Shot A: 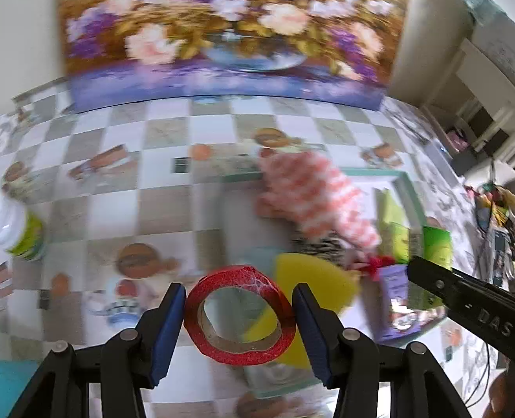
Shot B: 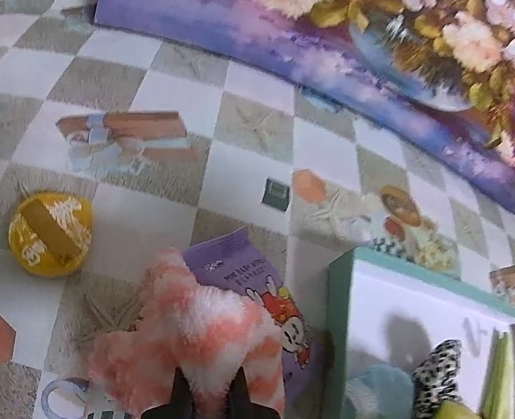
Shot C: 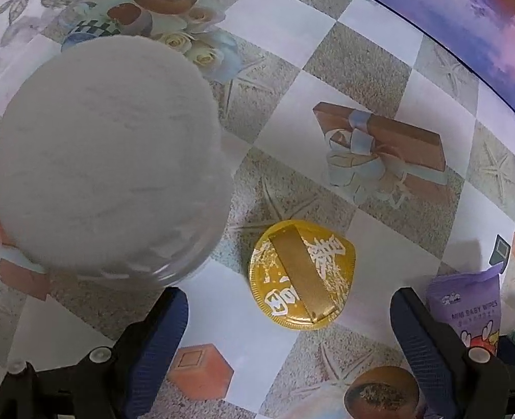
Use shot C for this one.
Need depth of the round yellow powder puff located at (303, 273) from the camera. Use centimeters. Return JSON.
{"estimate_cm": 13.7}
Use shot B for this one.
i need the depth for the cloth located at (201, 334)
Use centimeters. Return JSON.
{"estimate_cm": 10.4}
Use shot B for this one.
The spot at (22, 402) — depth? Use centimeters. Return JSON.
{"estimate_cm": 13.6}
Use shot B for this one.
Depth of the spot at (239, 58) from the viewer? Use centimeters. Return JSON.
{"estimate_cm": 33.1}
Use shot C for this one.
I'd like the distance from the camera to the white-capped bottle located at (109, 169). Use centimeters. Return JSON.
{"estimate_cm": 4.9}
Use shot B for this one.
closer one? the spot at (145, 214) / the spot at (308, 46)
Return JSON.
{"estimate": "spot at (145, 214)"}
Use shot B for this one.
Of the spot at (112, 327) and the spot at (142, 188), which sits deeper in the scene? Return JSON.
{"estimate": "spot at (142, 188)"}
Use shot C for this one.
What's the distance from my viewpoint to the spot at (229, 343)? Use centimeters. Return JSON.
{"estimate_cm": 14.1}
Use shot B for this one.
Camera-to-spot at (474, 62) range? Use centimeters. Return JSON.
{"estimate_cm": 31.8}
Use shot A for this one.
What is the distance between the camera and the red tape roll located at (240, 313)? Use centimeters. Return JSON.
{"estimate_cm": 22.6}
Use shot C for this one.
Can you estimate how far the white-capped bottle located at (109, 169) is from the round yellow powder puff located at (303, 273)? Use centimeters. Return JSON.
{"estimate_cm": 10.5}
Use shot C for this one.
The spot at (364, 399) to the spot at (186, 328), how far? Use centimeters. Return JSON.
{"estimate_cm": 10.4}
